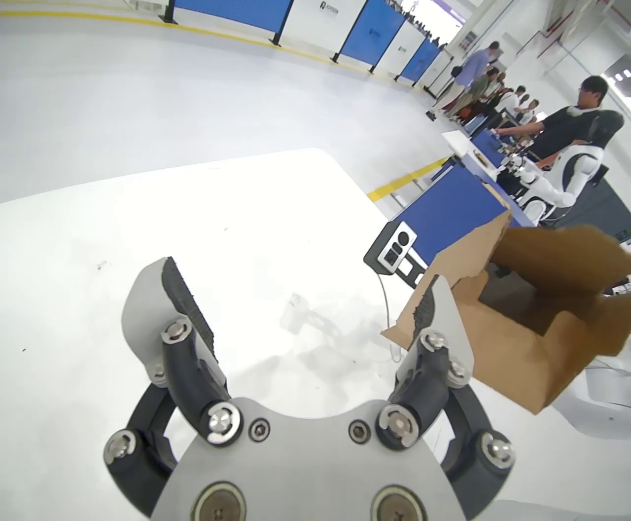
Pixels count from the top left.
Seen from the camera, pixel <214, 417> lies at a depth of 6.0cm.
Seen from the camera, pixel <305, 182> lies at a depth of 56.2cm.
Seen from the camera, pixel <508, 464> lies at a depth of 5.7cm.
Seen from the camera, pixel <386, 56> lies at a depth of 424.9cm.
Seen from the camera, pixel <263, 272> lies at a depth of 38.9cm.
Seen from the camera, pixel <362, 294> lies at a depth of 47.0cm.
